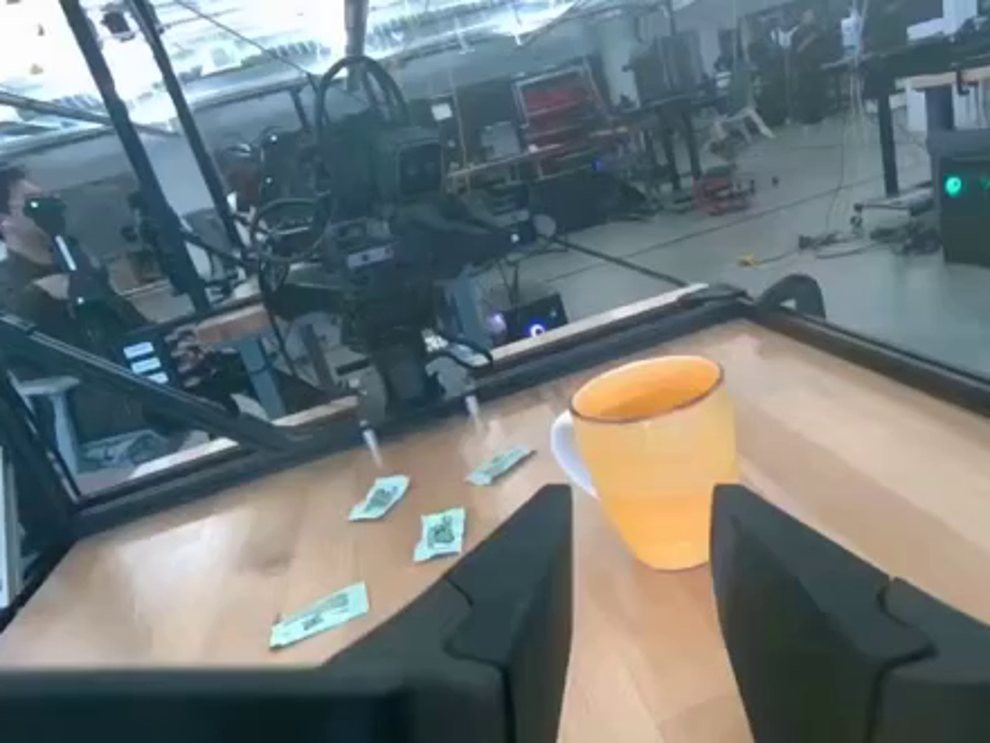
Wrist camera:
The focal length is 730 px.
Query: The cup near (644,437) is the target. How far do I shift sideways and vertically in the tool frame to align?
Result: 2.0 centimetres right, 9.0 centimetres down
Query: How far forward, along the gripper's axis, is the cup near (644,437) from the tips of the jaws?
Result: roughly 24.6 centimetres
